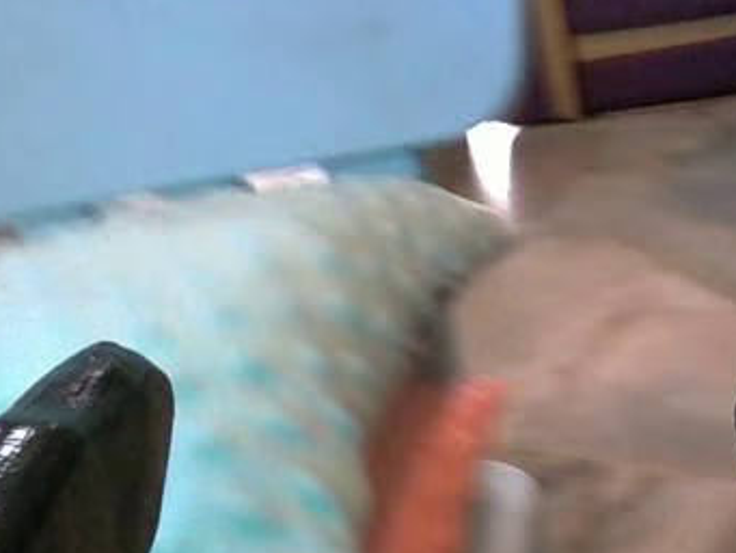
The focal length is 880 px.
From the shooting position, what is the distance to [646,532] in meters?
0.822

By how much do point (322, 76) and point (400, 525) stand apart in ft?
0.676

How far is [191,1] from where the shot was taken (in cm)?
42.6

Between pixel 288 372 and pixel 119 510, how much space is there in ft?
0.539

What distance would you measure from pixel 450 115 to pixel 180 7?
141 mm

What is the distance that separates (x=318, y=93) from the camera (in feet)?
1.366

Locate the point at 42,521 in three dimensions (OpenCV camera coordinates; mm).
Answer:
(-25, 19, 66)

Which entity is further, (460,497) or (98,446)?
(460,497)

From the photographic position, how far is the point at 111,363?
0.307 feet

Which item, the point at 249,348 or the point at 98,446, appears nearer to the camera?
the point at 98,446

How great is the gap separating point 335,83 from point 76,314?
20.0 centimetres

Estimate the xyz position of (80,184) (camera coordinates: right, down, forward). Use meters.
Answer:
(-0.152, -0.048, 0.474)

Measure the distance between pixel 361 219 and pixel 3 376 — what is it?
14.0 centimetres

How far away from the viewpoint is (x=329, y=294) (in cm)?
28.7

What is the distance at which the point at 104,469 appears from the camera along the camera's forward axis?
0.261ft

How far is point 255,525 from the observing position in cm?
20.7

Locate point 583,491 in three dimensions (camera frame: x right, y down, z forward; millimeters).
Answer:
(221, 220, 883)

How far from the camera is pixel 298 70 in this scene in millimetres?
417

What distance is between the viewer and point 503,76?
1.285ft

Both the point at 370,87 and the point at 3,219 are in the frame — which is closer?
the point at 370,87

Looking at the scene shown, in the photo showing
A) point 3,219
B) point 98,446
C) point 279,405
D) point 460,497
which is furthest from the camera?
point 3,219

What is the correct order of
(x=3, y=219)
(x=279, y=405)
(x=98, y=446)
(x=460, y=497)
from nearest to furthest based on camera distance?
(x=98, y=446) → (x=279, y=405) → (x=460, y=497) → (x=3, y=219)

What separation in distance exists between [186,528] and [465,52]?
26.0cm
